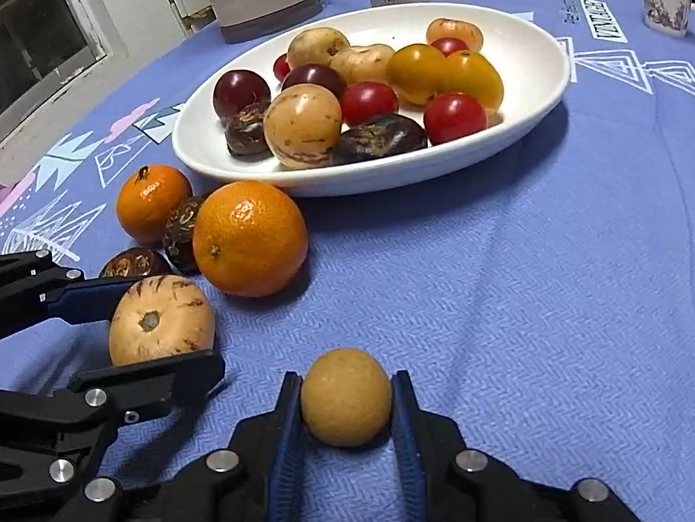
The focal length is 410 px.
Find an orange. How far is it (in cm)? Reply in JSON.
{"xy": [250, 233], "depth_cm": 14.2}
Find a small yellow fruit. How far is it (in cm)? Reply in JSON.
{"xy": [345, 393], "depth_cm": 10.5}
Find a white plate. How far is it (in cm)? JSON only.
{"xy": [532, 63], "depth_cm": 21.2}
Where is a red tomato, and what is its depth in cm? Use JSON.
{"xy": [455, 114], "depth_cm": 16.4}
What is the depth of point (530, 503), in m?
0.06
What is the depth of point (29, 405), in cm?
8.6
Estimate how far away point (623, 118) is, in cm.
18.8
